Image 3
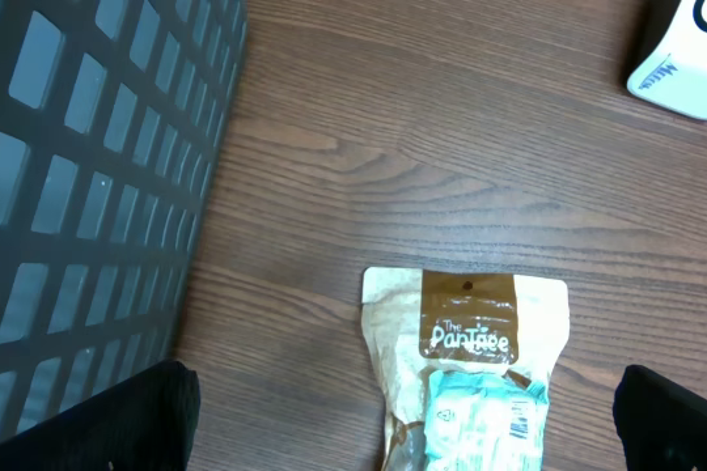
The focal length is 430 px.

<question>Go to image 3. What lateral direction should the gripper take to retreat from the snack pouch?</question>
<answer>left</answer>
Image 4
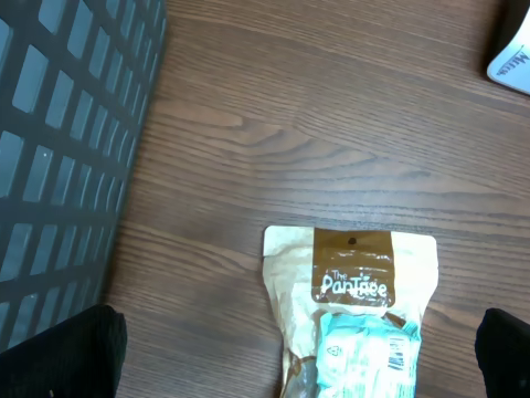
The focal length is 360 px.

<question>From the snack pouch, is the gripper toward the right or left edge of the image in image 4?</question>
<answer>left</answer>
